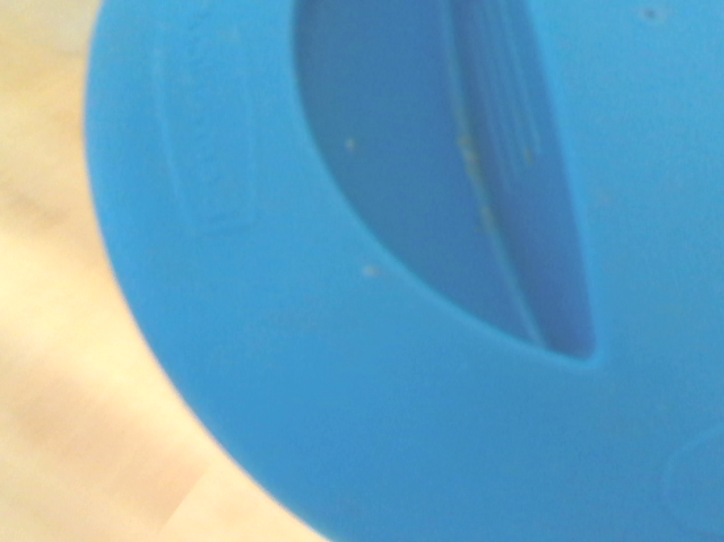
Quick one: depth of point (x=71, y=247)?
about 0.453 m

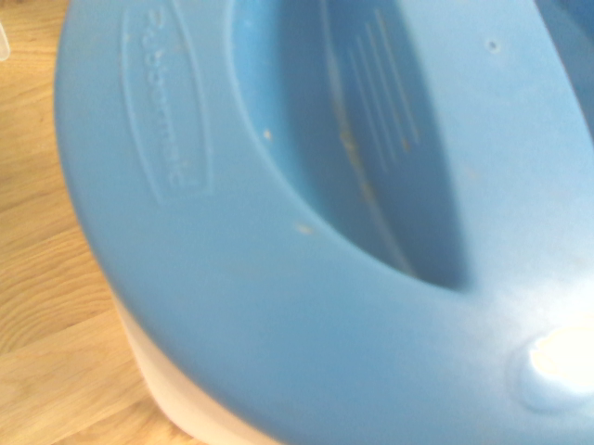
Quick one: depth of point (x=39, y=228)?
about 0.318 m

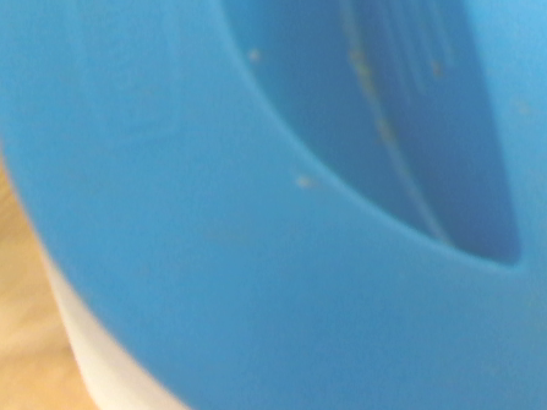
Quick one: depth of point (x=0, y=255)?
about 0.371 m

